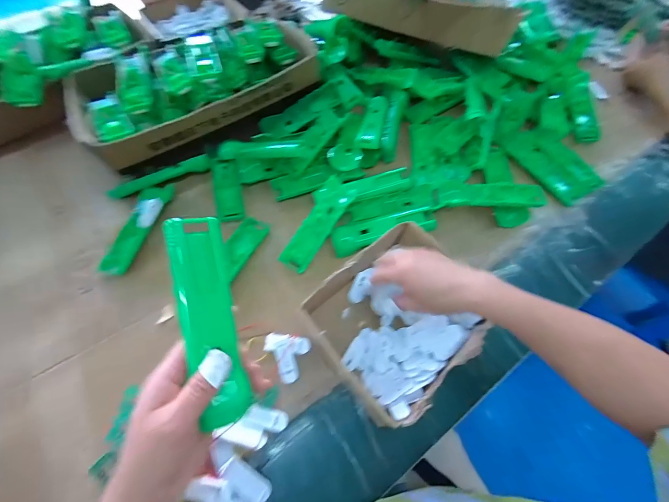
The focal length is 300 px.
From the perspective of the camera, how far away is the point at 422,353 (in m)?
0.396

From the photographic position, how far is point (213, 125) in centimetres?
53.7

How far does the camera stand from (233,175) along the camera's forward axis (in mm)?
541

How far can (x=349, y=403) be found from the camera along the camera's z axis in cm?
38.4

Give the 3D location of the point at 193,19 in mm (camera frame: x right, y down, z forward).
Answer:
(-342, -563, 738)

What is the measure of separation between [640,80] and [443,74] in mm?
454

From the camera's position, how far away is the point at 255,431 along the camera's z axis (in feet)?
1.172

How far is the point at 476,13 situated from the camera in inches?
21.97

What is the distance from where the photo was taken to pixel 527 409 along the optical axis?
17.38 inches

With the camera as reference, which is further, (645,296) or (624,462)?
(645,296)

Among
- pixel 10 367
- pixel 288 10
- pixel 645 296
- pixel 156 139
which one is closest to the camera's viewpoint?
pixel 10 367

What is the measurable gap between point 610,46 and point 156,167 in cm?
109.9

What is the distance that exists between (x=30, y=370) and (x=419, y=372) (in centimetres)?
46.8

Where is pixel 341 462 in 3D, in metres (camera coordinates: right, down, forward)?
(0.008, 0.250, 0.359)

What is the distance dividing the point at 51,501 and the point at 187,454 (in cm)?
24.7

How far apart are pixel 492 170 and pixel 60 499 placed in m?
0.759

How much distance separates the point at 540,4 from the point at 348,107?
2.287 ft

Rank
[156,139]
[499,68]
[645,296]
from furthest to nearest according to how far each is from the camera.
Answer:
[645,296] > [499,68] > [156,139]

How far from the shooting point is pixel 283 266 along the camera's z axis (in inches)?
17.90

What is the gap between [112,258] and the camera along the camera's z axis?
0.447m

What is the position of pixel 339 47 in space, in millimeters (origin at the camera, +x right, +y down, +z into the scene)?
(11, -403, 602)

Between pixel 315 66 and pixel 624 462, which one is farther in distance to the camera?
pixel 315 66

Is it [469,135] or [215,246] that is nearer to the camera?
[215,246]
